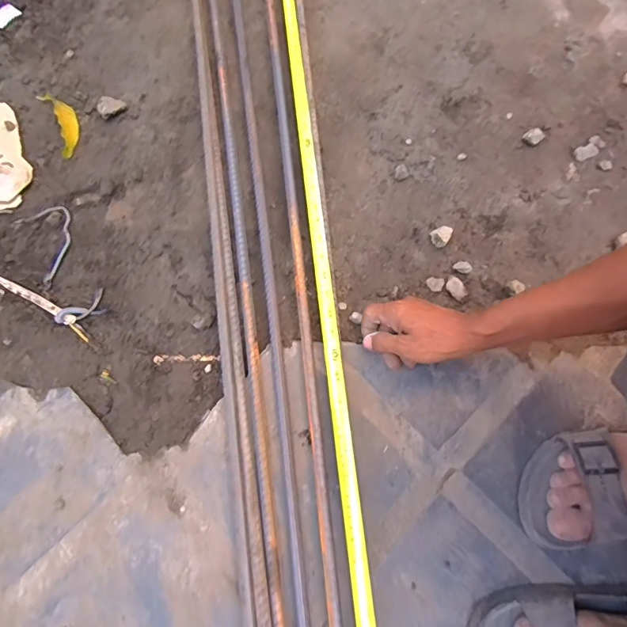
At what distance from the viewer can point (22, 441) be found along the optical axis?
49.1 cm

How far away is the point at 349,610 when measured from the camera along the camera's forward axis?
17.15 inches

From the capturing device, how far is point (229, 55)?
0.681 m

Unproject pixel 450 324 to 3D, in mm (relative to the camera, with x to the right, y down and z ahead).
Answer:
(139, 11, 448)

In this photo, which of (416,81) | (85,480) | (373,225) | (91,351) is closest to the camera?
(85,480)

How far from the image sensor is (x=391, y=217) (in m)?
0.623

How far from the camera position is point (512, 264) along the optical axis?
601 millimetres

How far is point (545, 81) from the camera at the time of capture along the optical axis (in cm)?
68.7

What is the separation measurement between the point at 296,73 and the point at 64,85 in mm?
350

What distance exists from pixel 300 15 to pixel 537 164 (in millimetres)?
424

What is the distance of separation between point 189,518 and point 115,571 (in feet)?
0.283

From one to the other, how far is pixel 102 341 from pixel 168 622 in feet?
1.039

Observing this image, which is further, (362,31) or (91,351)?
(362,31)

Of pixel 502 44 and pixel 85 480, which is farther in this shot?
pixel 502 44

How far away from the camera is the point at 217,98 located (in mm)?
653

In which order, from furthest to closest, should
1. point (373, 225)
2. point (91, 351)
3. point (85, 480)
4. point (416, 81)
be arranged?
1. point (416, 81)
2. point (373, 225)
3. point (91, 351)
4. point (85, 480)

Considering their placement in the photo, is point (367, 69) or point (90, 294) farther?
point (367, 69)

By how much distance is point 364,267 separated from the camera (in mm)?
591

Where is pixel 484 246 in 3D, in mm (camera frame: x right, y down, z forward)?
(235, -92, 610)

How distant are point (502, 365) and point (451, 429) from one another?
0.323 ft

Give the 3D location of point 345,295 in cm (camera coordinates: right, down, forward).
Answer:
(4.1, -2.3, 57.1)

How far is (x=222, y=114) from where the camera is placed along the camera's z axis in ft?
2.104

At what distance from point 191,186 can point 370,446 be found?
425 mm
